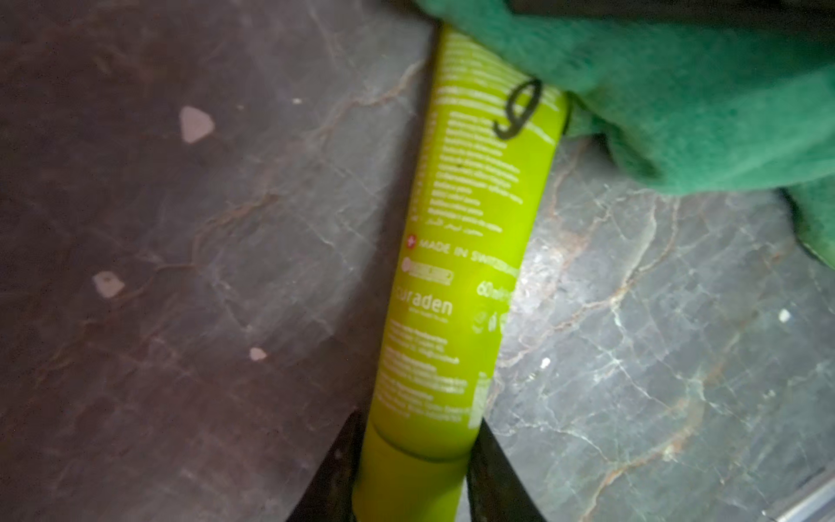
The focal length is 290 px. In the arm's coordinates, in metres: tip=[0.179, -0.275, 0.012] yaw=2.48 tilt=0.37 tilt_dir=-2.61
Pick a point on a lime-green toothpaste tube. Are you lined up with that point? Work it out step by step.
Lime-green toothpaste tube: pixel (465, 270)
Where the gripper would land: (415, 424)
Error right in the image ≈ 0.010 m
Error up in the image ≈ 0.050 m
Image right, in the arm's axes = (cos(yaw), sin(yaw)) = (cos(2.48), sin(2.48)) = (-0.789, 0.614)
Image up, in the arm's axes = (-sin(yaw), cos(yaw)) = (-0.614, -0.789)
Move = error right × image right + error up × image up = 0.010 × (-0.789, 0.614) + 0.050 × (-0.614, -0.789) = (-0.039, -0.033) m
Goal = tip + move = (0.179, -0.275) + (-0.039, -0.033) = (0.140, -0.308) m
Distance to move = √((-0.039)² + (-0.033)²) = 0.051 m
Lined up (within 0.02 m)? 0.051 ≥ 0.02, so no
